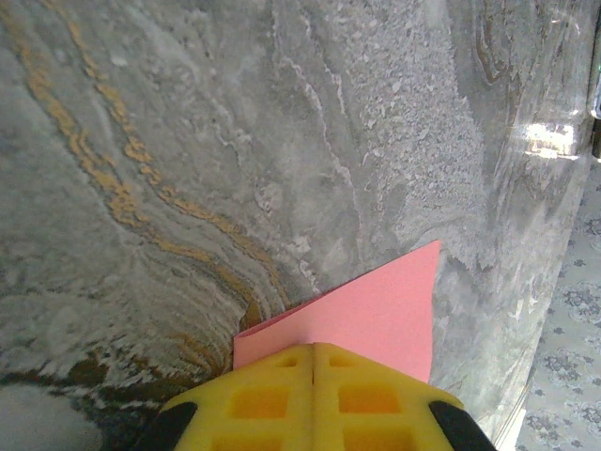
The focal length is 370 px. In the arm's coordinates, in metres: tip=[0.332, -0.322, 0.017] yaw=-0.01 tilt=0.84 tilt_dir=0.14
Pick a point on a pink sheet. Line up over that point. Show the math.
Pink sheet: at (366, 319)
Where the gripper would land: (303, 360)
Offset right in the image ≈ 0.029 m
Offset up in the image ≈ -0.003 m
Image right, in the arm's axes = (cos(yaw), sin(yaw)) = (cos(-0.01), sin(-0.01)) = (1.000, -0.010)
Image up, in the arm's axes = (-sin(yaw), cos(yaw)) = (0.010, 1.000)
Move = offset right × image right + offset up × image up = 0.029 × (1.000, -0.010) + (-0.003) × (0.010, 1.000) = (0.029, -0.003) m
New position = tip + move = (0.332, -0.322) + (0.029, -0.003) = (0.361, -0.325) m
Length of the move = √(0.029² + (-0.003)²) = 0.029 m
Lined up before moving (within 0.02 m)? 0.029 ≥ 0.02, so no
